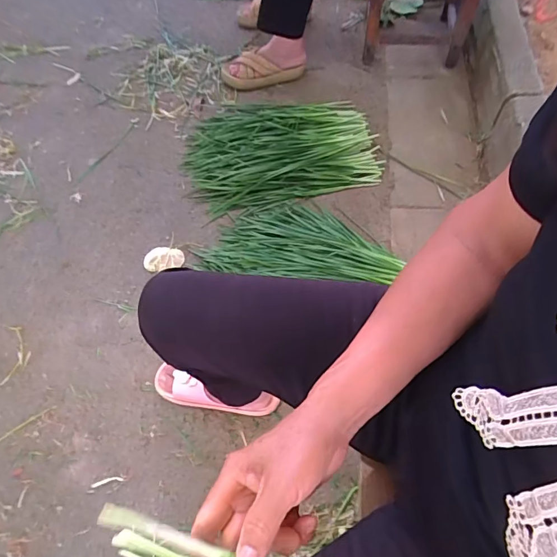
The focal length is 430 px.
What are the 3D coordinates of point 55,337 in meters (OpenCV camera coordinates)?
(-0.473, 0.125, 0.900)

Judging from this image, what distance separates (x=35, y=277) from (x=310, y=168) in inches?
28.21

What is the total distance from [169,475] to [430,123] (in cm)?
114.7

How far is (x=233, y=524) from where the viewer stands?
0.985ft

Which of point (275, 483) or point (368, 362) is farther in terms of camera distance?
point (368, 362)

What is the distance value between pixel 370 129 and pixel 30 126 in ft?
3.23

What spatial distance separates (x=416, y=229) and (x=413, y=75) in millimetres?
636

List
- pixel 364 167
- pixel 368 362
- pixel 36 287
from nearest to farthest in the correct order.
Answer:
pixel 368 362 < pixel 36 287 < pixel 364 167

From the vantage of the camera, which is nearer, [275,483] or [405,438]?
[275,483]

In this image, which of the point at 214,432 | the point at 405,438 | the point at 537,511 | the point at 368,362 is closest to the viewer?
the point at 537,511

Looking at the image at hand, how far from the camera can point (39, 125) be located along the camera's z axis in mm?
1257

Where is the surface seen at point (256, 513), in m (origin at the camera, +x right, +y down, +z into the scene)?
(-0.014, 0.152, 0.272)

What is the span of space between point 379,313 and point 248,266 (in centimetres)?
56.3

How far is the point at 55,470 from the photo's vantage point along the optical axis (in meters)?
0.76

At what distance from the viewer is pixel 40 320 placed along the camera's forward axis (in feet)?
3.04

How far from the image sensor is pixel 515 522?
9.30 inches

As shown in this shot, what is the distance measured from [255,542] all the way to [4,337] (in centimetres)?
86.2

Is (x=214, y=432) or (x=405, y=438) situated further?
(x=214, y=432)

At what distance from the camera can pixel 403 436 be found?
1.250 feet

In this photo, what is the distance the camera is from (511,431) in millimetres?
235

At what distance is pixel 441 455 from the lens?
13.18 inches

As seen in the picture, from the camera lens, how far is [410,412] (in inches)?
14.57

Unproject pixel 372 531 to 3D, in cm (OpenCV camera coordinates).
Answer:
(8.6, 23.3, 39.0)
